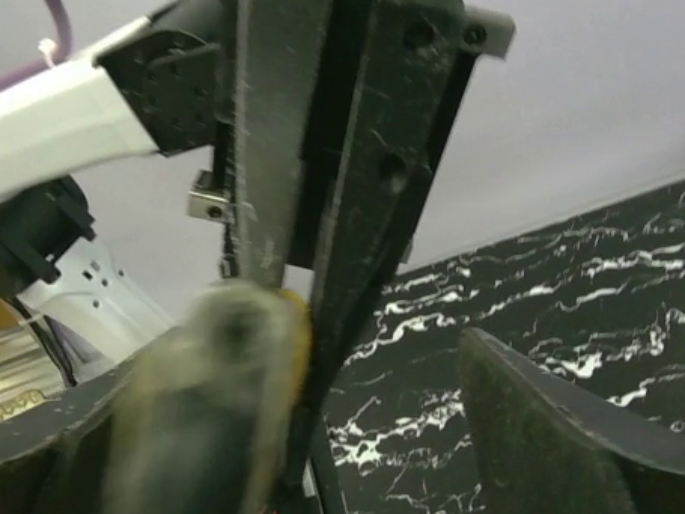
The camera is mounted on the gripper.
How far does pixel (44, 122) lie from the point of view of this shot? Measure in cm.
~31.8 cm

What is the depth value of pixel (30, 92)? Measure in cm.
~31.2 cm

At what distance from the camera does pixel (334, 400) appear? Measure in cm.
~68.7 cm

Is pixel (574, 243) further away from the camera than pixel (295, 127)?
Yes

